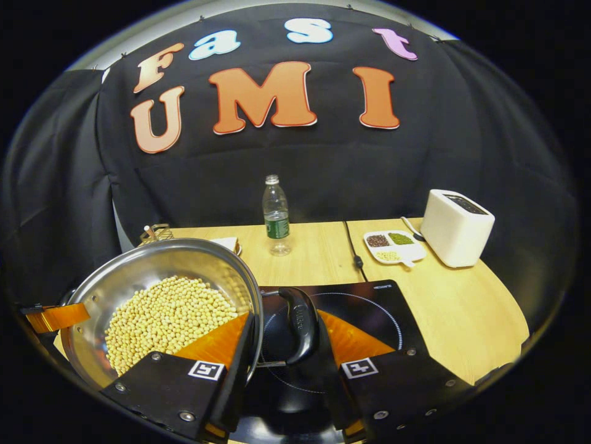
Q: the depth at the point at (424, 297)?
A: 0.239 metres.
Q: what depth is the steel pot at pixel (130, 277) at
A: 0.190 metres.
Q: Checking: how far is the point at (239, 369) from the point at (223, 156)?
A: 0.541 metres.
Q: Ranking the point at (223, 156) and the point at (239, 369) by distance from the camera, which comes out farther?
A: The point at (223, 156).
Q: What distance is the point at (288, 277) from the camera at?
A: 0.328 metres.
